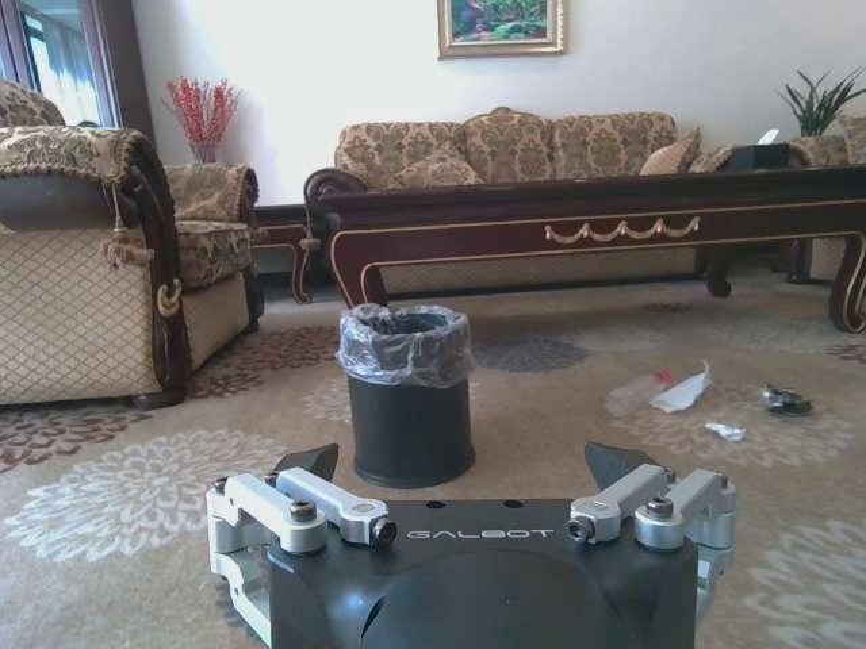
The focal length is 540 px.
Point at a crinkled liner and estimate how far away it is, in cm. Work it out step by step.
Location: (420, 345)
Opposite edges: (340, 344), (470, 347)
Size in the image = √((470 - 340)² + (347 - 344)²) = 130 px
Actual size ≈ 22.0 cm
Depth = focal length × actual size / size in the image = 540 × 22.0 / 130 = 91.4 cm
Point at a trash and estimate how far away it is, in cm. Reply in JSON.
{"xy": [681, 398], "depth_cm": 118.7}
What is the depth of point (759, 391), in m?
1.233
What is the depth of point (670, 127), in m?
3.227
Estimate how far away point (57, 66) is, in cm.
299.9
